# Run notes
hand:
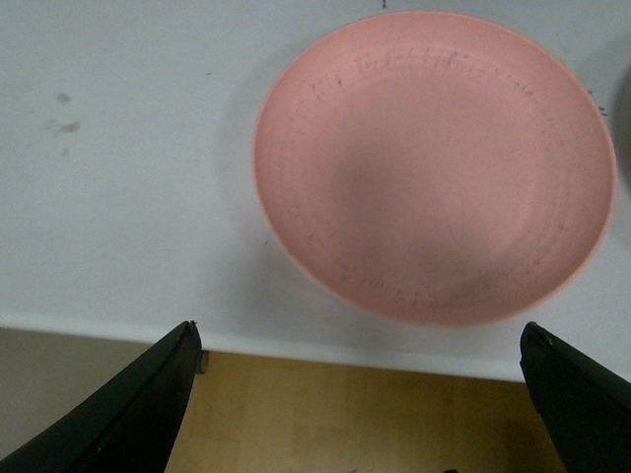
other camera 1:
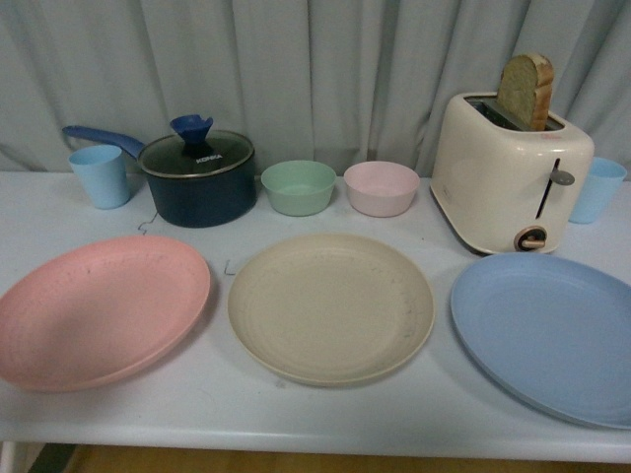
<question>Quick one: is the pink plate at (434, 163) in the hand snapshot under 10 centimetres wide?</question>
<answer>No</answer>
